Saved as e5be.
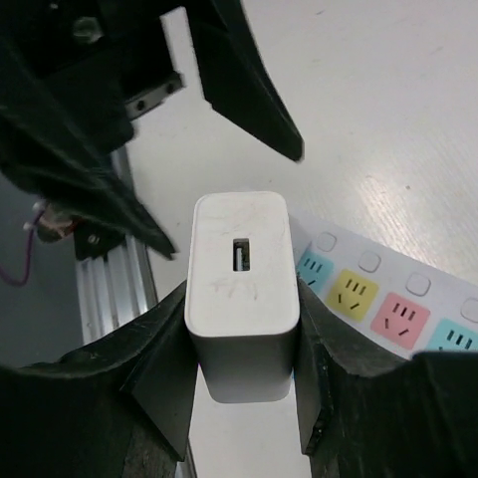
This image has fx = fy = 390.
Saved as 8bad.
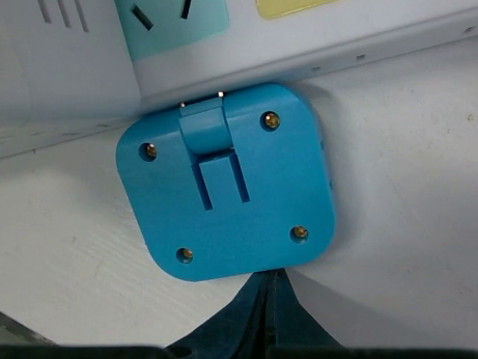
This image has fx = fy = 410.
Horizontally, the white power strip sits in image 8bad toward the left.
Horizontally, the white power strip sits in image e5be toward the right.
